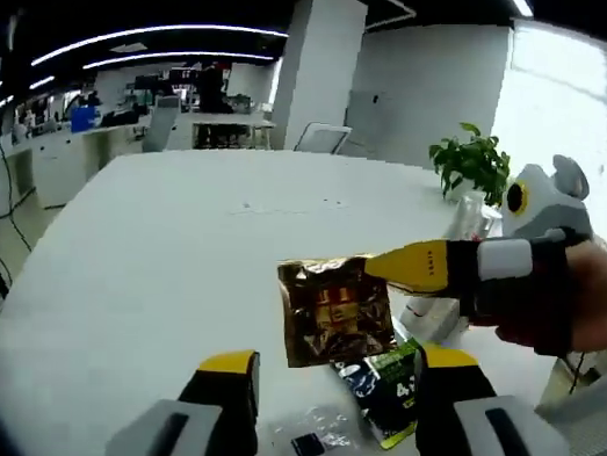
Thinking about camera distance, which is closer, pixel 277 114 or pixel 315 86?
pixel 315 86

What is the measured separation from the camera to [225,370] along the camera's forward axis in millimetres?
83

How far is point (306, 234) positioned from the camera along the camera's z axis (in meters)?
0.456

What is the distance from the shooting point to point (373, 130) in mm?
3221

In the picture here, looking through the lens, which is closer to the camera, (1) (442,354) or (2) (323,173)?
(1) (442,354)

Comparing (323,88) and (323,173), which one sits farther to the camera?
(323,88)

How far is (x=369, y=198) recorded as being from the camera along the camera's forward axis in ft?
2.313

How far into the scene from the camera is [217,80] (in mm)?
3379

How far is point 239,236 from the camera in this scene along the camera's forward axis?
416 mm

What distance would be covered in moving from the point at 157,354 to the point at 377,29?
4.437 meters

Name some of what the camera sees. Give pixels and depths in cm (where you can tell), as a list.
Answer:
- gold sachet (334, 326): 13.0 cm
- black-and-green sachet (391, 386): 19.8 cm
- white table (144, 250): 33.1 cm
- small clear packet (318, 438)

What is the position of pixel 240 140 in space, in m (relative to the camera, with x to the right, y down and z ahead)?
(-0.926, -1.247, 3.309)

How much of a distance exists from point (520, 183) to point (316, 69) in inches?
115.03

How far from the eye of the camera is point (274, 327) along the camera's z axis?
0.259 m

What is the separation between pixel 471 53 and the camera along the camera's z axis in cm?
171.6

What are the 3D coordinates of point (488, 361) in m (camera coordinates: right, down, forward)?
(0.247, 0.184, 0.227)

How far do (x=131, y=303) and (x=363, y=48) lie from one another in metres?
4.384

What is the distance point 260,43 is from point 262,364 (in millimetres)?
6531
